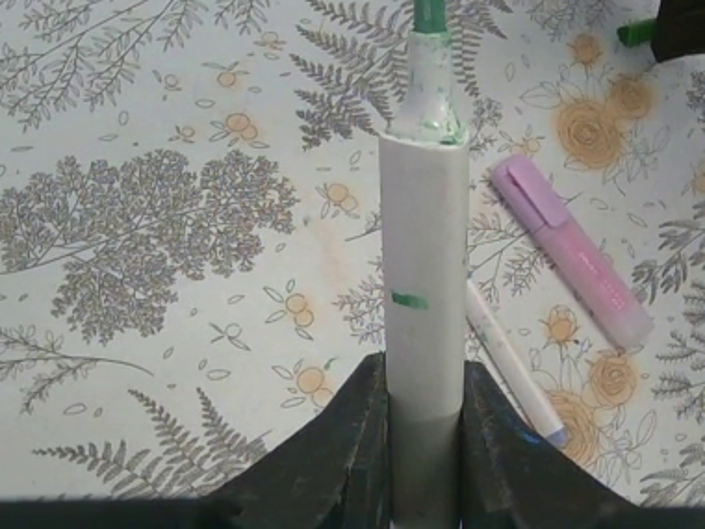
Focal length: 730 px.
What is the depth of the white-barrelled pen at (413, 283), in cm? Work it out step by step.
True size ≈ 1.2 cm
Opposite edges: (384, 283), (466, 283)
Apparent size = 466 - 384 = 82 px
Distance = focal length × true size / apparent size = 730 × 1.2 / 82 = 10.7 cm
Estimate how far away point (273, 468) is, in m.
0.088
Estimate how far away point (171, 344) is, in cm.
32.2
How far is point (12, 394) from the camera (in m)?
0.298
